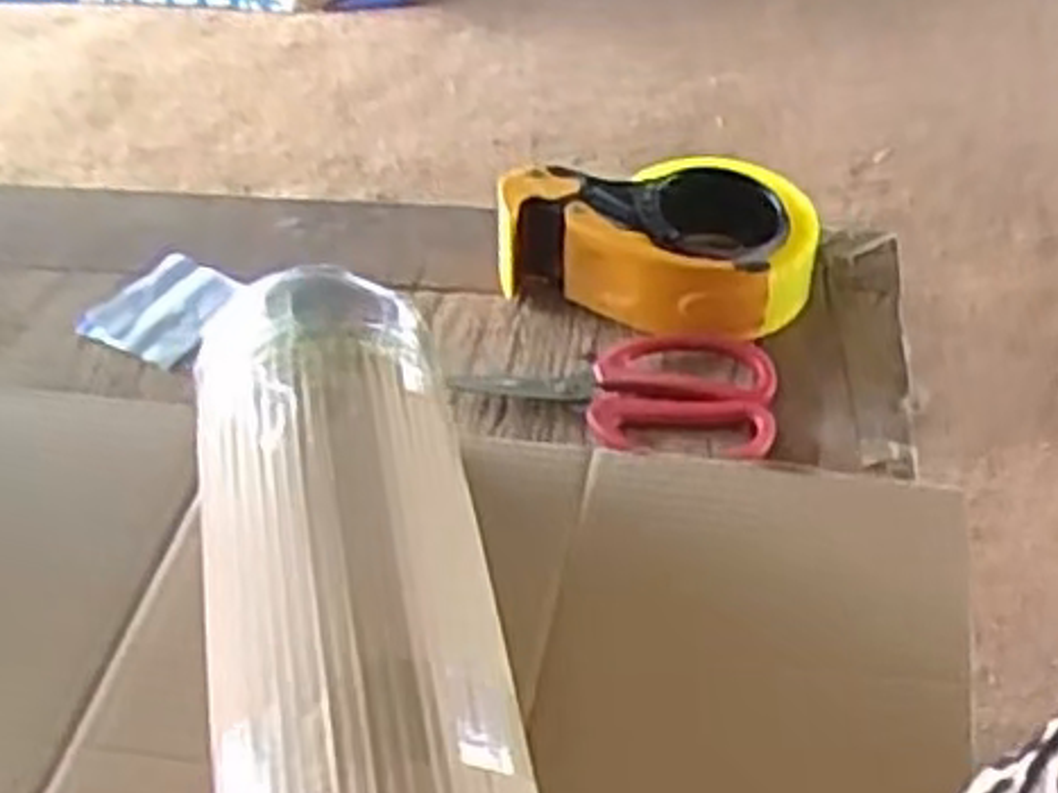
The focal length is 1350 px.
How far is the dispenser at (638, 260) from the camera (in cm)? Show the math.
Endpoints: (497, 244), (821, 244)
Real size ≈ 18.9 cm
Size in the image = 821 - 497 = 324 px
Depth = focal length · real size / size in the image = 1350 · 18.9 / 324 = 78.7 cm
